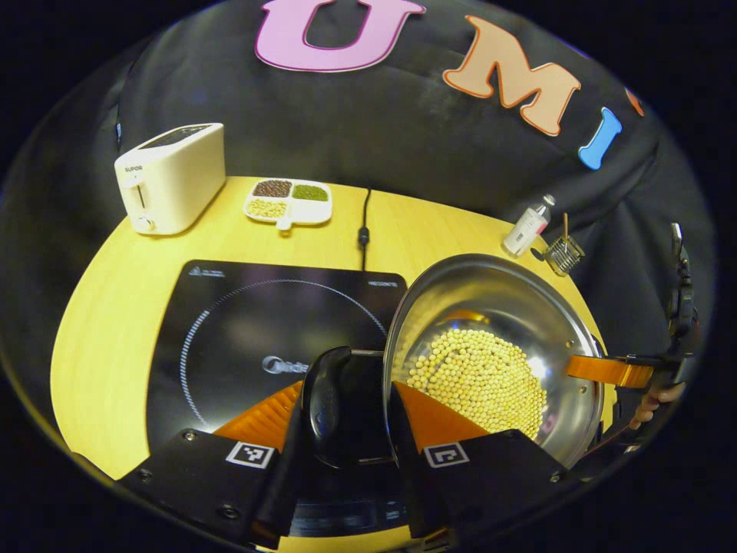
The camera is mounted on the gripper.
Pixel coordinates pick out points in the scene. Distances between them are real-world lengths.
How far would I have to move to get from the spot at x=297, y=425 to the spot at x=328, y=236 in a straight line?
about 33.6 cm
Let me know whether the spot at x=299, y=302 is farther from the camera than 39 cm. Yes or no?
no
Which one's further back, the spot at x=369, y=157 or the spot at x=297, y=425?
the spot at x=369, y=157
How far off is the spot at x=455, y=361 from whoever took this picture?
about 19.9 cm
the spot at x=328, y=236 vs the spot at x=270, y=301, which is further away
the spot at x=328, y=236
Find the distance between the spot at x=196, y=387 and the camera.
about 14.4 cm
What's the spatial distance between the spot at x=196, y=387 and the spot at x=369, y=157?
about 52.7 cm
